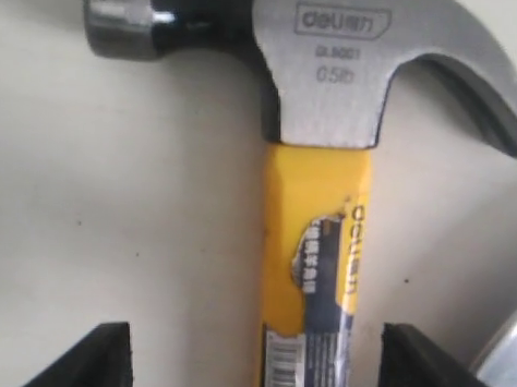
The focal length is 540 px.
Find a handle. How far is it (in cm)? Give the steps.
Location: (316, 185)
Edges: (261, 324), (351, 330)
Span in pixels = √((351 - 261)² + (330 - 324)²) = 90 px
True span ≈ 2.2 cm
Distance from the camera = focal length × true span / span in pixels = 540 × 2.2 / 90 = 13.2 cm
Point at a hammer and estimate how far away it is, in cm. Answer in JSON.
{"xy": [326, 46], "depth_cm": 11.0}
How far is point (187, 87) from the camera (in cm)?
13.2
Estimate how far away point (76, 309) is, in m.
0.143
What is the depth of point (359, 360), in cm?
15.8
